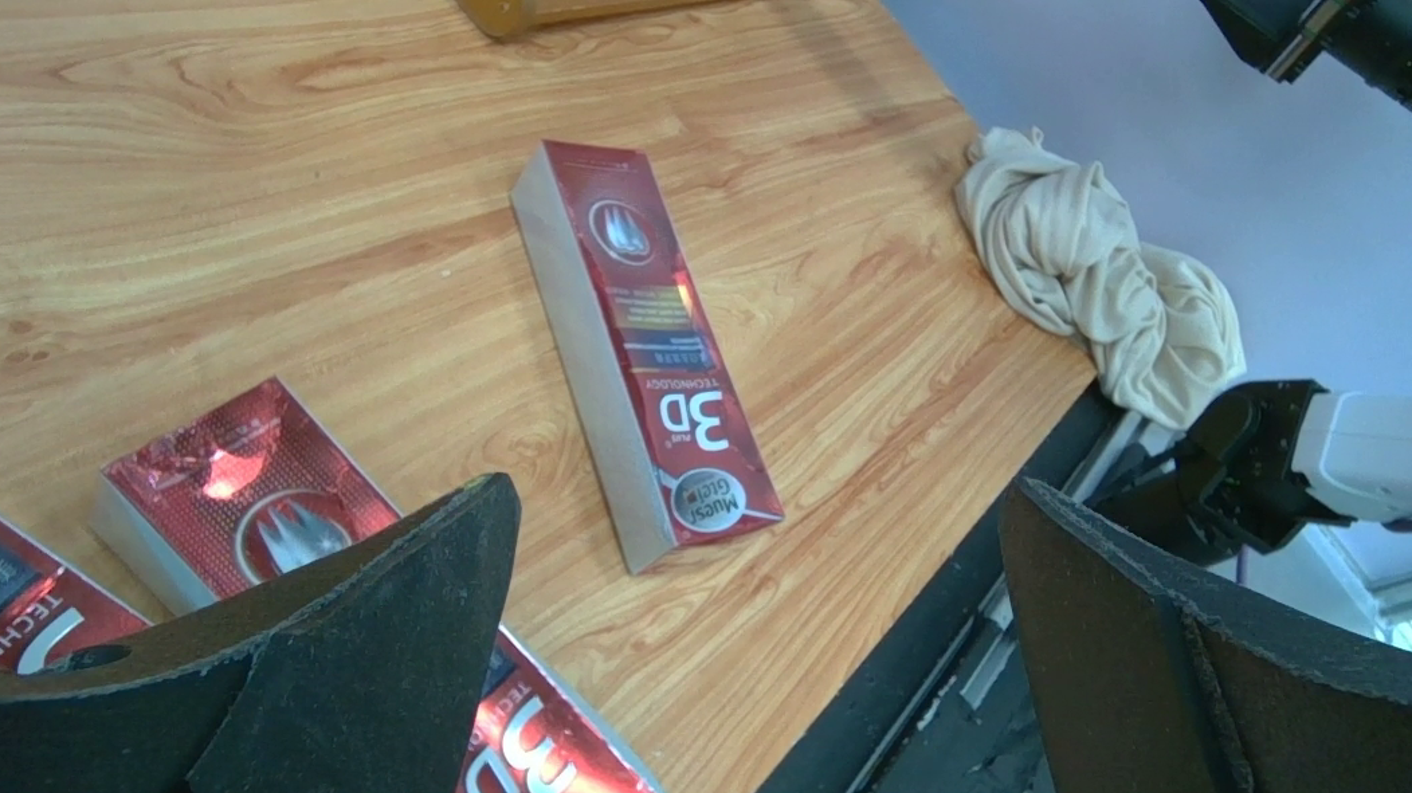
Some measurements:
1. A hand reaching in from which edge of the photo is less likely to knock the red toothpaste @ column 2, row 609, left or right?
right
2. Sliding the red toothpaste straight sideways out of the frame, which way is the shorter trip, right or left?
left
